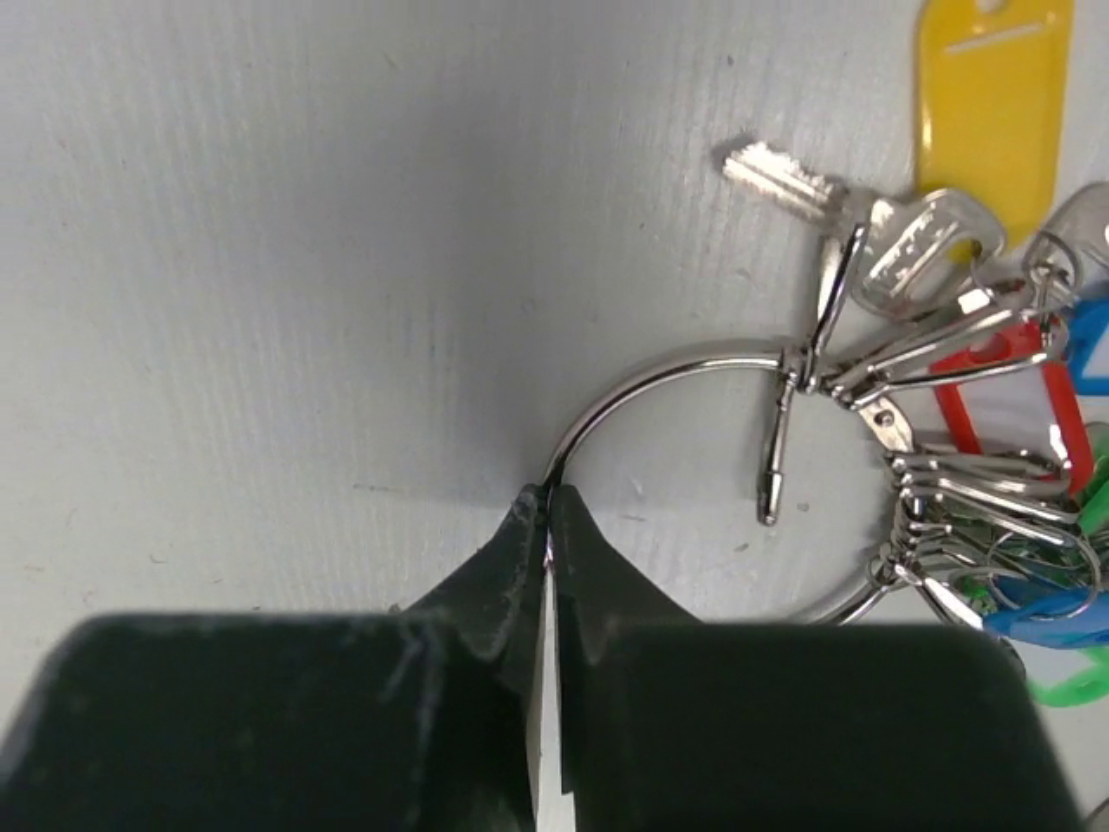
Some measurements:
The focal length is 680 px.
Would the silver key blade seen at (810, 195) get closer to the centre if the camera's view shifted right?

Yes

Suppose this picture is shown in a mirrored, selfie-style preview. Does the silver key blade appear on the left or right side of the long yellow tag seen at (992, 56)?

Right

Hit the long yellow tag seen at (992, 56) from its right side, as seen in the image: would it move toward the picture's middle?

Yes

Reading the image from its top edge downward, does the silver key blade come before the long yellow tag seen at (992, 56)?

No

